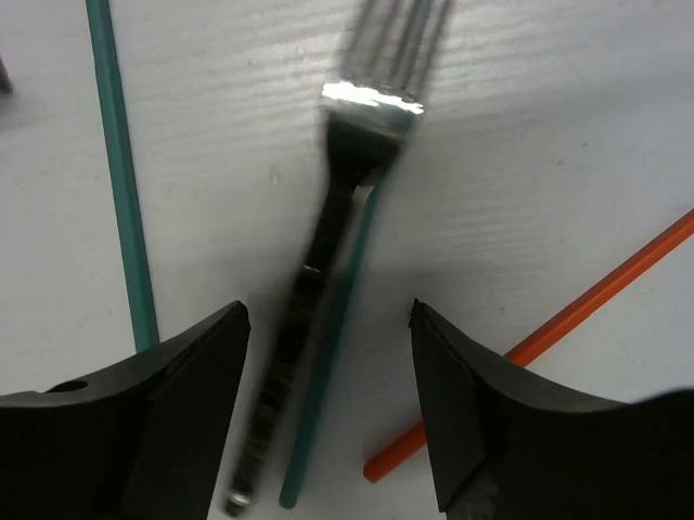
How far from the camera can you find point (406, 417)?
6.40 inches

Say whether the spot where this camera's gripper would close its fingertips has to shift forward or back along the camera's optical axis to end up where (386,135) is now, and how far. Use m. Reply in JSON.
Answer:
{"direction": "back", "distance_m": 0.019}

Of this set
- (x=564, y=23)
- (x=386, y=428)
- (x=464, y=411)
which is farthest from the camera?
(x=386, y=428)

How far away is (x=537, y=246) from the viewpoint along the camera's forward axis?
0.140 metres

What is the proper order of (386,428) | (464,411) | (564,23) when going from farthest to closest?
(386,428) → (564,23) → (464,411)

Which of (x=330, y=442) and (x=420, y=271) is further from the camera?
(x=330, y=442)

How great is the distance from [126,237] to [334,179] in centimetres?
7.6

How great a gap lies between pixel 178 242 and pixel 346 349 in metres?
0.071

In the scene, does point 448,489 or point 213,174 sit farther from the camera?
point 213,174

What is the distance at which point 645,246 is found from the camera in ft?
0.451

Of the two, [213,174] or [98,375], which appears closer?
[98,375]

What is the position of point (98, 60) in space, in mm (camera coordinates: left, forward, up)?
(78, 131, 64)

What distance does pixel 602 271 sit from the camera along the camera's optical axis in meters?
0.141

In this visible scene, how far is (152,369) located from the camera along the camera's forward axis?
0.281 feet

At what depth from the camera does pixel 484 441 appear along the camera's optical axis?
0.237 ft

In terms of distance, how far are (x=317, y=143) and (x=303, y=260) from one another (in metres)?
0.039

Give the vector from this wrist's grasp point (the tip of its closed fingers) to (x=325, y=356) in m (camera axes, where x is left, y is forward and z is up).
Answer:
(0.002, 0.008, -0.017)

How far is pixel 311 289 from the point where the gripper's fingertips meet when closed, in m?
0.010

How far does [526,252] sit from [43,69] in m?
0.168

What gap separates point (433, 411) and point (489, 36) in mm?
109

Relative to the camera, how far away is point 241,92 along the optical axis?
133 mm

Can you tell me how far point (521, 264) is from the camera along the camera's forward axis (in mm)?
142

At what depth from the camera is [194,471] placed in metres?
0.098

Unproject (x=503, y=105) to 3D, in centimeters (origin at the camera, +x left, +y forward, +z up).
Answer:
(-4.8, 12.9, 4.9)

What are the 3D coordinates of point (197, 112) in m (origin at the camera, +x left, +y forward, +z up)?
(0.048, 0.136, 0.050)

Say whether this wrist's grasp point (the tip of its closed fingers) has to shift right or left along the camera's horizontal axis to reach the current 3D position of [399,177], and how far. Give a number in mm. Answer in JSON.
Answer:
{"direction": "right", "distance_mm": 23}
